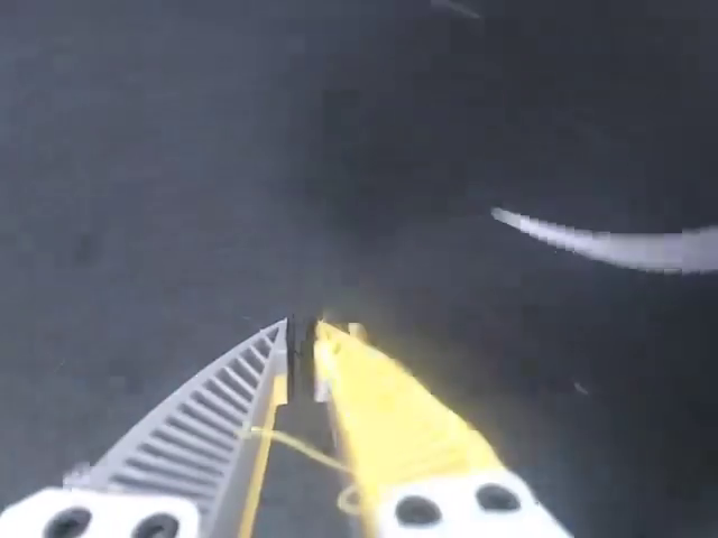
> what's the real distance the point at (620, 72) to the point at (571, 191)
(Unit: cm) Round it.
Roughly 3 cm.
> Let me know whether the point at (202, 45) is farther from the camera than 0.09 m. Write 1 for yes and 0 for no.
1
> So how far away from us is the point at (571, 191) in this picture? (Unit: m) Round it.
Roughly 0.15 m.
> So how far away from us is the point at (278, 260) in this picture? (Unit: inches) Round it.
Roughly 6 in.
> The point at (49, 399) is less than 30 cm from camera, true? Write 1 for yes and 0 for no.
1
